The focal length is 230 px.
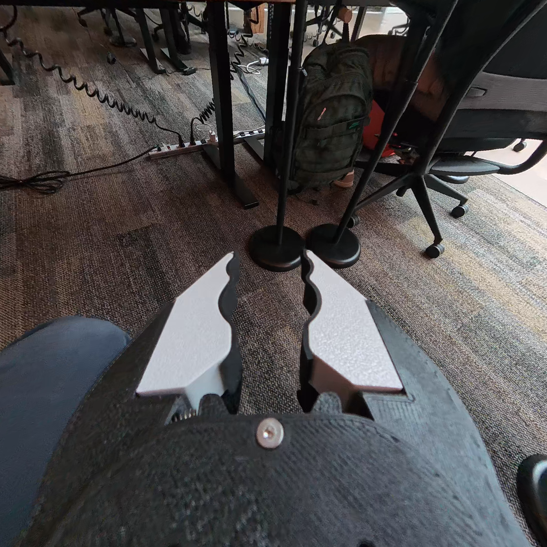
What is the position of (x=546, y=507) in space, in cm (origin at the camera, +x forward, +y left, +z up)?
(56.8, -67.6, -58.0)

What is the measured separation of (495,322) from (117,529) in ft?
4.077

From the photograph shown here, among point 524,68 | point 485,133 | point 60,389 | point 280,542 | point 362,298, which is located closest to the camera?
point 280,542

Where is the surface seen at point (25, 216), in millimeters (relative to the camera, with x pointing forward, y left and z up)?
(970, 1047, 240)

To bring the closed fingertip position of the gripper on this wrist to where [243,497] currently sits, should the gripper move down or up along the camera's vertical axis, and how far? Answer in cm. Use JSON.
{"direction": "down", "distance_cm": 5.4}

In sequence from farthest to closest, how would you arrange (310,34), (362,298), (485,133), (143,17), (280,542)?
(310,34) → (143,17) → (485,133) → (362,298) → (280,542)

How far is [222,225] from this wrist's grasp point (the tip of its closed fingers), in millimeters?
947

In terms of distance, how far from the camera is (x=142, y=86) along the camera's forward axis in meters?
1.787

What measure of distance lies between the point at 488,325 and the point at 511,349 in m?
0.097

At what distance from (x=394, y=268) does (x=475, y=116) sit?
552mm

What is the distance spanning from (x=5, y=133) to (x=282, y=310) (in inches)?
72.48

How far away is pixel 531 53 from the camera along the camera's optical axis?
22.87 inches

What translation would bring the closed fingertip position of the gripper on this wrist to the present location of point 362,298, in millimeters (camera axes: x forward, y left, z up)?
(-58, -39, -23)

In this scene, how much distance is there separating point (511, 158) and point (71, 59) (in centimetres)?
357.3

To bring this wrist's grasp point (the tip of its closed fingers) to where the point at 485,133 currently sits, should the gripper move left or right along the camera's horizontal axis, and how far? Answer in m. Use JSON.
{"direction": "right", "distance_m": 0.694}

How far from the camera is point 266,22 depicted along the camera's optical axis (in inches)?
114.14

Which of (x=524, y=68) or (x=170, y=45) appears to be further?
(x=170, y=45)

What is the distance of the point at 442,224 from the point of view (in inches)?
46.81

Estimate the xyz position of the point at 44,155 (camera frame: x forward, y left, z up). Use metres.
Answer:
(1.207, 1.207, 0.618)

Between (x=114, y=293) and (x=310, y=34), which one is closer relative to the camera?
(x=114, y=293)

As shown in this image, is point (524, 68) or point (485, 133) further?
point (485, 133)

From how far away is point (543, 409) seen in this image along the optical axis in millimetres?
729

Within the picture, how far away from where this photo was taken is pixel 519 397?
743 mm

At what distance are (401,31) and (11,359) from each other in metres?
5.368

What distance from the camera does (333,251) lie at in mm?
974

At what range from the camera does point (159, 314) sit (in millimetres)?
88

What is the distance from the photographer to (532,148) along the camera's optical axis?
67.62 inches
